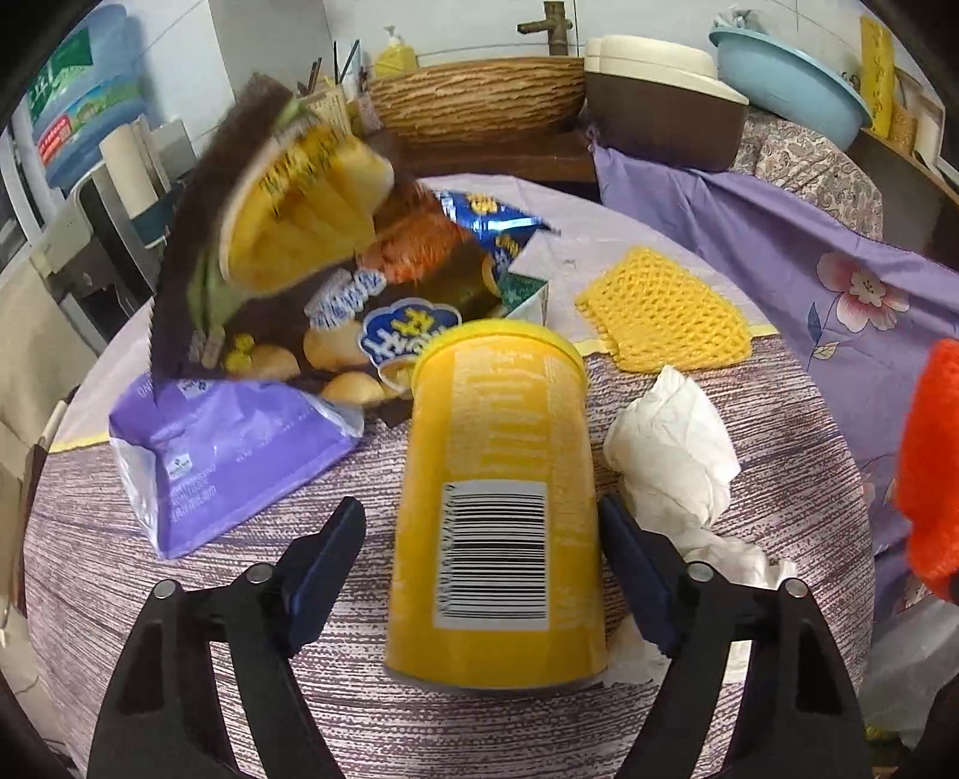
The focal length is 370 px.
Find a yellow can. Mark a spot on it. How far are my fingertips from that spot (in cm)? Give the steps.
Where the fingertips would meet: pixel (480, 497), depth ≈ 13.1 cm
Yellow can: pixel (498, 480), depth ≈ 8.8 cm
Forward = object depth − fingertip depth = 8.8 − 13.1 = -4.3 cm
Right of the fingertips ≈ 0.4 cm
Down from the fingertips ≈ -1.6 cm
Distance = √(forward² + right² + down²) = √((-4.3)² + 0.4² + (-1.6)²) = 4.6 cm
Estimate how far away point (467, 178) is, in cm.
35.9
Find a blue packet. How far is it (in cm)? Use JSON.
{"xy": [486, 222], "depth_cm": 11.2}
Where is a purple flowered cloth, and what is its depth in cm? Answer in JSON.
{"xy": [780, 252], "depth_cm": 35.3}
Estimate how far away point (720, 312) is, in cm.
17.4
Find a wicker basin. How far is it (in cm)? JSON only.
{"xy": [480, 96], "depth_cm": 37.0}
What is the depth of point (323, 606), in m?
0.075
